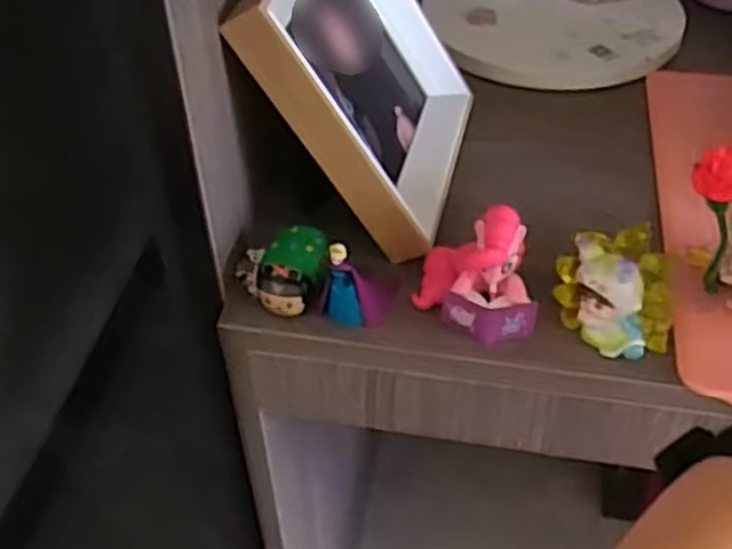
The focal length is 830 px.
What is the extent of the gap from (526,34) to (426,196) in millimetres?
220

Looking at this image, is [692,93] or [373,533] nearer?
[692,93]

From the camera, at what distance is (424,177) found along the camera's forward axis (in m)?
0.54

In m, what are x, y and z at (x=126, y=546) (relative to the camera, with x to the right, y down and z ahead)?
(-0.337, 0.382, 1.150)

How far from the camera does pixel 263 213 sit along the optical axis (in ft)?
1.75

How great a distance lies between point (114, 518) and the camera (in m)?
1.15

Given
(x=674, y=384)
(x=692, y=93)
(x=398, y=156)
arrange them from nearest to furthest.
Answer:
(x=674, y=384), (x=398, y=156), (x=692, y=93)

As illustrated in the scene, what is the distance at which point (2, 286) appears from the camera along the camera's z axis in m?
0.99

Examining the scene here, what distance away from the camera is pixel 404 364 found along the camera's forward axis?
48.1cm

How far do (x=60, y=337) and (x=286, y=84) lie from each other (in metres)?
0.82

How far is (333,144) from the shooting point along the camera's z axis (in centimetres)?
46.1

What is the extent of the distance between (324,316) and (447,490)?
78.0cm

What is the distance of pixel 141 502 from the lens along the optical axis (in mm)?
1162

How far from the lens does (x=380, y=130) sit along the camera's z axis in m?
0.53

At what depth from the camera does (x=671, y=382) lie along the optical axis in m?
0.45

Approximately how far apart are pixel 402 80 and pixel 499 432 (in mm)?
248

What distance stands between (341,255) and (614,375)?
0.17 metres

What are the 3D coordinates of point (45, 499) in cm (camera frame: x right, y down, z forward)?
(-46.1, 32.3, 116.9)

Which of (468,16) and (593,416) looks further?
(468,16)

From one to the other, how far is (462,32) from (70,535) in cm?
89.4

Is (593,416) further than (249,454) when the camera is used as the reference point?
No

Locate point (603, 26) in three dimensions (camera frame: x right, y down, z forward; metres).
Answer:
(0.192, -0.201, 0.680)

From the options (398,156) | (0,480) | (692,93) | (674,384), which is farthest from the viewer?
(0,480)
